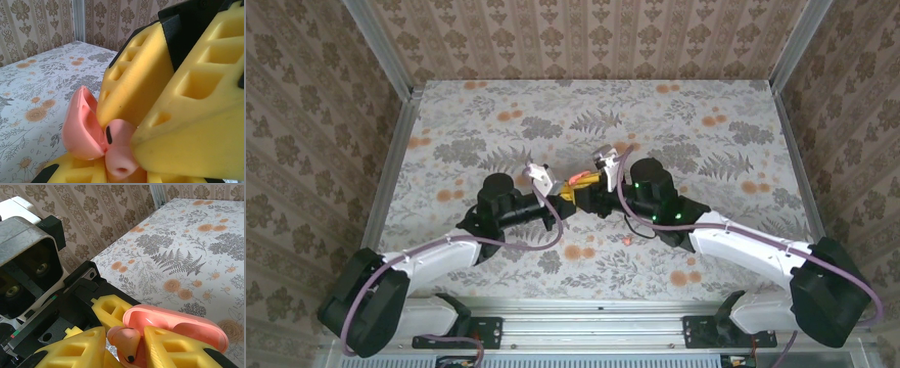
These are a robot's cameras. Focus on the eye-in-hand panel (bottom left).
What's the fingertip-to-target distance if the target is the coral earbud at [128, 337], in cm?
0.7 centimetres.
left/right distance from the fingertips to the coral charging case at [179, 324]
Answer in cm.
3.1 centimetres to the right.
Homework: in the wrist camera image, how far above or below the gripper axis is the coral charging case at [179, 324], in cm?
1.0 centimetres up.
